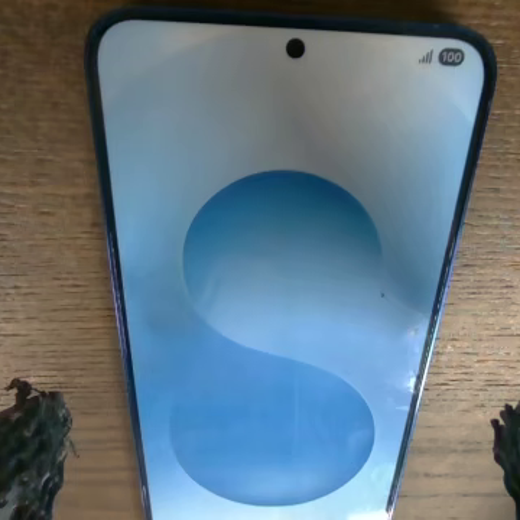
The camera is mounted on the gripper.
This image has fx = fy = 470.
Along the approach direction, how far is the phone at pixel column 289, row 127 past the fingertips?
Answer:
Approx. 2.5 centimeters
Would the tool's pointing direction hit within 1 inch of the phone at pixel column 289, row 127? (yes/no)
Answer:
No
